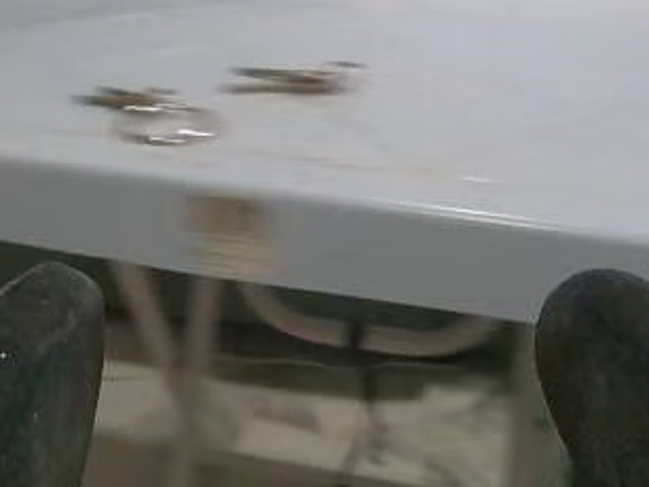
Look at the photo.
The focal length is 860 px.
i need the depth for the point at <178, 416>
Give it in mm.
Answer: 874 millimeters
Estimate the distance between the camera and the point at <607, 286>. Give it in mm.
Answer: 97 millimeters
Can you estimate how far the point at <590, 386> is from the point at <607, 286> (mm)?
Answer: 12 millimeters
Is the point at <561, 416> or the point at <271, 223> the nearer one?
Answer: the point at <561, 416>
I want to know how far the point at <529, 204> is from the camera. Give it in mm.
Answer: 298 millimeters
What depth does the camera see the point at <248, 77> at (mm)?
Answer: 456 millimeters
